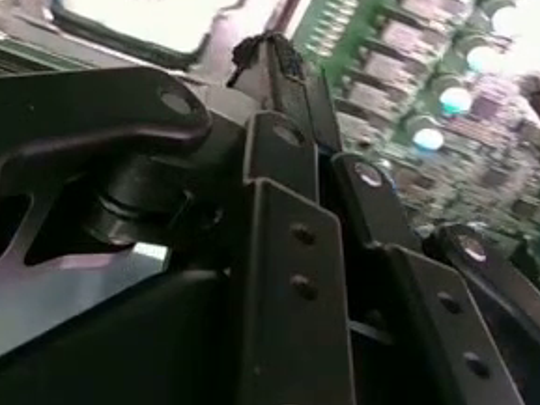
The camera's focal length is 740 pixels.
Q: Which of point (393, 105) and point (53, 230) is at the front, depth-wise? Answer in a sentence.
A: It looks like point (53, 230) is nearer.
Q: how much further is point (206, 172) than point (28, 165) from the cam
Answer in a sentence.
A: Depth difference is 0.9 inches.
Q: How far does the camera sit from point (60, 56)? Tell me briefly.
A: Roughly 8.0 inches.
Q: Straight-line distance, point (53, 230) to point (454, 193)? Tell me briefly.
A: About 6.4 inches apart.
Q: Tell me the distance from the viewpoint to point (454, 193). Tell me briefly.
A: 9.5 inches or so.
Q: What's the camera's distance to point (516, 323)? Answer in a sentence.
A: The depth is 4.5 inches.
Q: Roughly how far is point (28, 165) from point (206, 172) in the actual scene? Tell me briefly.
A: About 1.2 inches.
